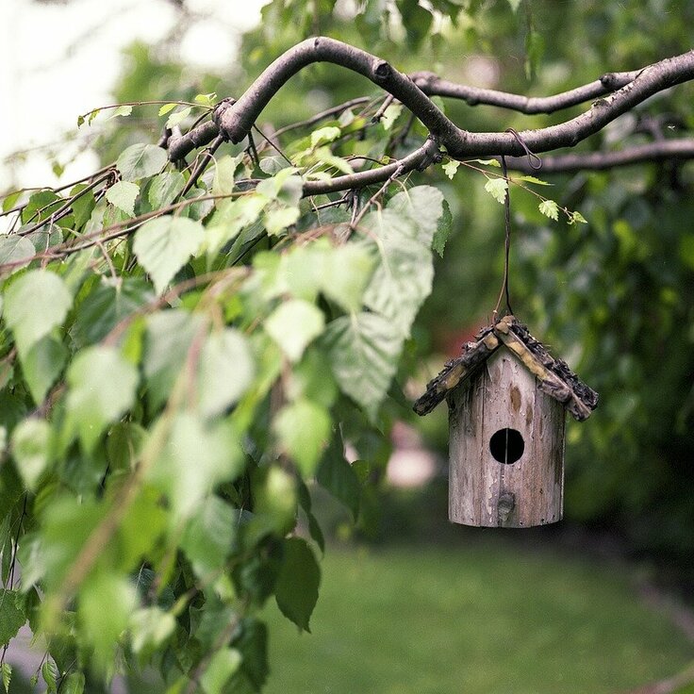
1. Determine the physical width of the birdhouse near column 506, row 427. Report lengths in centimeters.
15.3 centimeters
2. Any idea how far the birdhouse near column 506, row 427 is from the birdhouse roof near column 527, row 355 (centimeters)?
6.8 centimeters
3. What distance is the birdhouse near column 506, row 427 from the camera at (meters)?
1.096 meters
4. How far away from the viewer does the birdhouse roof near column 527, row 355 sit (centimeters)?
107.6 centimeters
